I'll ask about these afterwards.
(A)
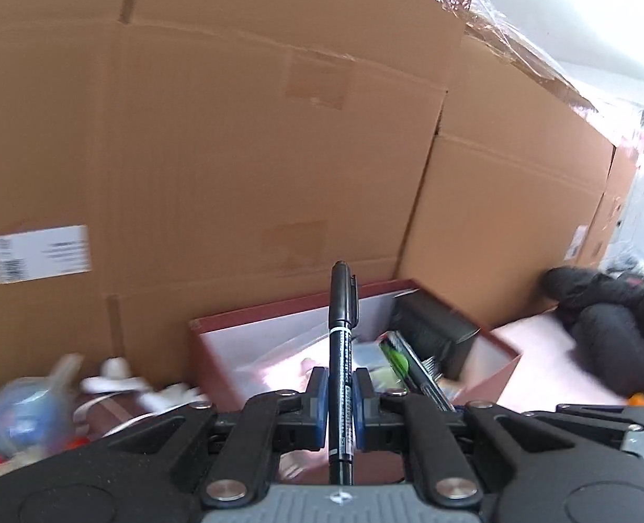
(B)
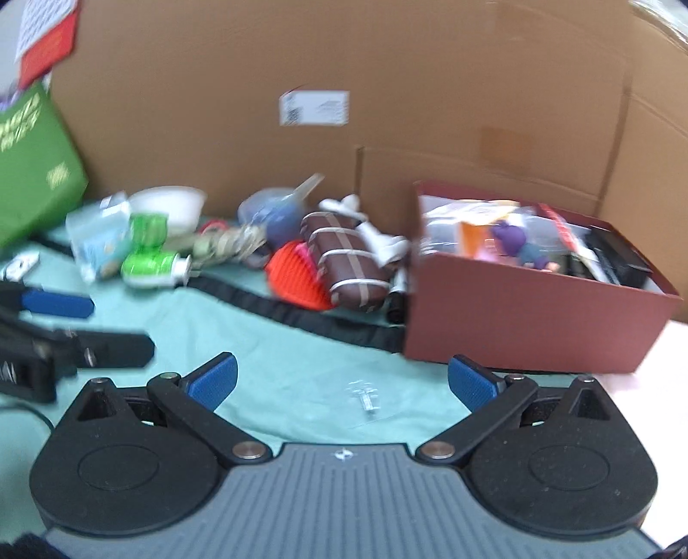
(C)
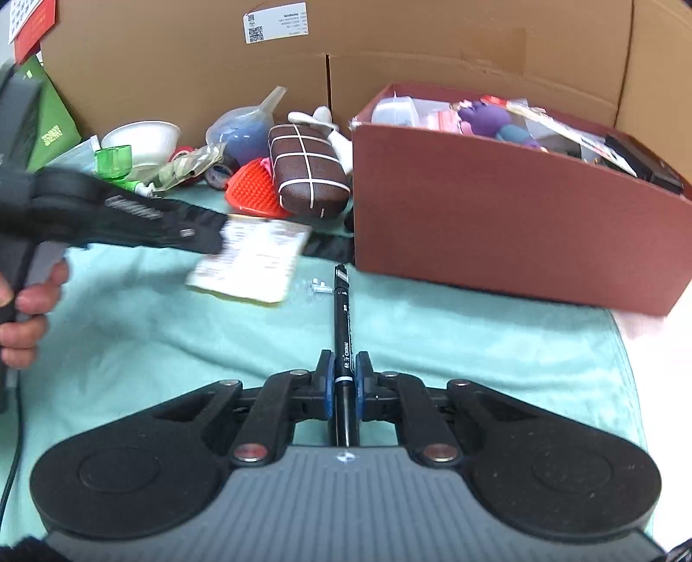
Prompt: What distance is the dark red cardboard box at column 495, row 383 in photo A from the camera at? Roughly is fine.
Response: ~13 in

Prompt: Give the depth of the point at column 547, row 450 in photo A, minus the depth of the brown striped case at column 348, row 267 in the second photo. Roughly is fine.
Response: -9 in

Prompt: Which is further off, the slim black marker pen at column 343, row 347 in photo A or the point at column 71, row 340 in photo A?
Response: the point at column 71, row 340 in photo A

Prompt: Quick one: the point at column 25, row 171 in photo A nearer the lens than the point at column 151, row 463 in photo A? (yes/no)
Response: no

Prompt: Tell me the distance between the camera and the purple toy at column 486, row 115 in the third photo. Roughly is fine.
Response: ~7 in

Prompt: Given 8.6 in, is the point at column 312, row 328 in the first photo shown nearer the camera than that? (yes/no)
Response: no

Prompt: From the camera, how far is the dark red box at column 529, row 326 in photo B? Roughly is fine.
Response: ~9 in

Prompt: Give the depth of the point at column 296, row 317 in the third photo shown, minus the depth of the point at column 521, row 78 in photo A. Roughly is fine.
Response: -10 in

